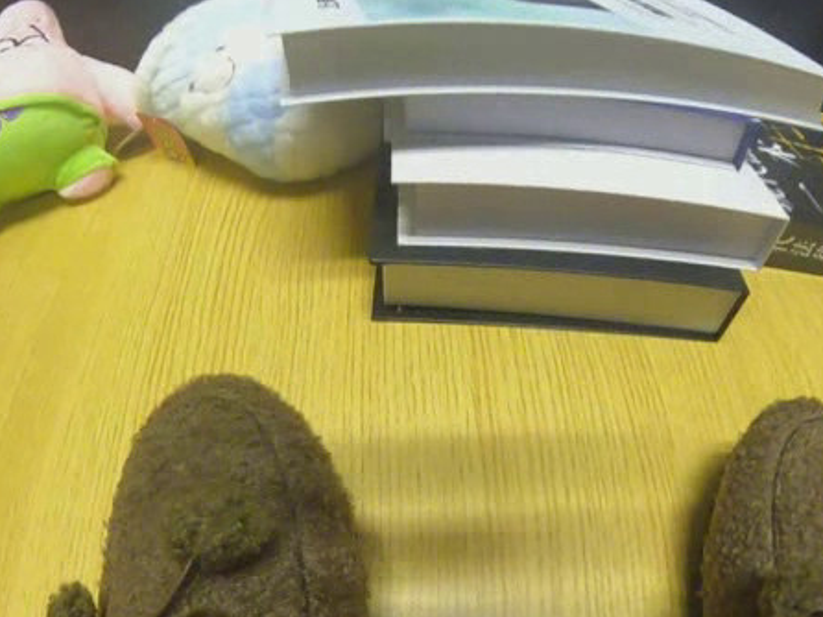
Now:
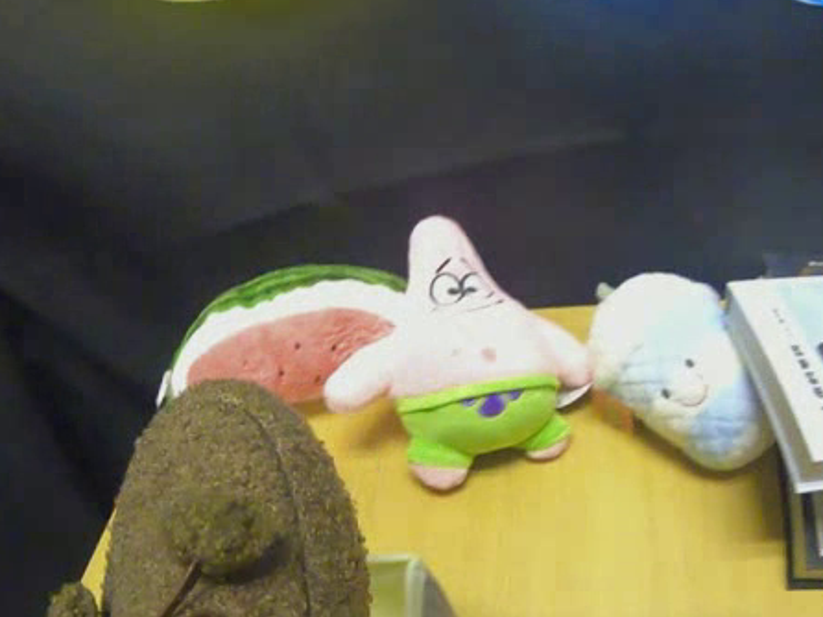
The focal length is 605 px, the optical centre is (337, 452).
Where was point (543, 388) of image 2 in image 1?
[50, 106]
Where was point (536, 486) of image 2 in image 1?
[59, 236]
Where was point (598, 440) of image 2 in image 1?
[154, 176]
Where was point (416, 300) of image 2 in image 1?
out of view
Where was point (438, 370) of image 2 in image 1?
out of view
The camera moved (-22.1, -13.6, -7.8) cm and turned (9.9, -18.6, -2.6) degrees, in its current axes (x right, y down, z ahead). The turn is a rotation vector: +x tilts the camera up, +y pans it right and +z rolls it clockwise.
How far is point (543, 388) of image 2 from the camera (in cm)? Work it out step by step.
In image 1: (50, 106)
Lens distortion: too large to triangulate
Depth ≈ 45.2 cm
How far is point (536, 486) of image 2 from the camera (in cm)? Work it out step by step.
In image 1: (59, 236)
Lens distortion: too large to triangulate
Depth ≈ 49.1 cm
